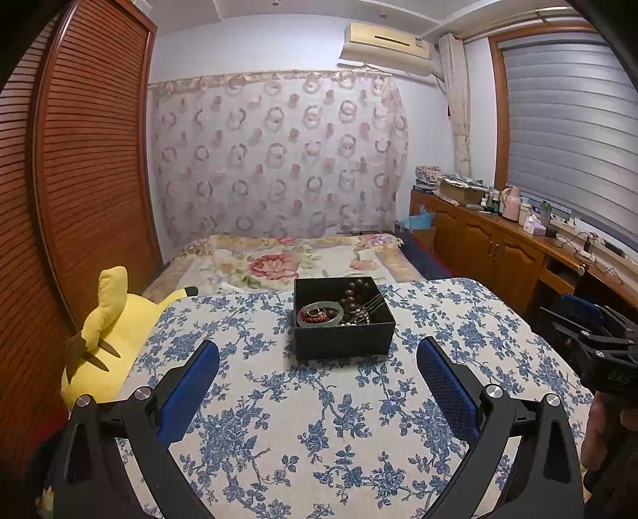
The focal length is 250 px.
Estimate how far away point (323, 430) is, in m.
0.218
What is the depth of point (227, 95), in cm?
156.8
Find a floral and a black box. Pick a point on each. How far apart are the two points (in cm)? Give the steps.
Floral: at (282, 265), depth ≈ 121.2 cm
Black box: at (362, 339), depth ≈ 30.2 cm
Offset in the image plane ≈ 26.3 cm
Depth offset = 121.2 − 30.2 = 91.0 cm
Distance = √(offset in the image plane² + depth offset²) = √(26.3² + 91.0²) = 94.7 cm
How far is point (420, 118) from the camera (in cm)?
190.1
